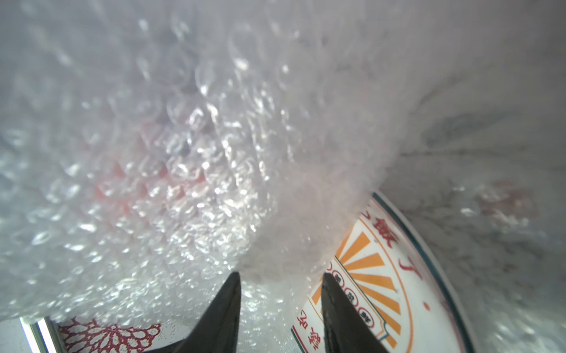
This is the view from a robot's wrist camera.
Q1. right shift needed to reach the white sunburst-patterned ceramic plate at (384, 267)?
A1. yes

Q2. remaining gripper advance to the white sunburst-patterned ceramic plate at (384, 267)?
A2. 1.4 centimeters

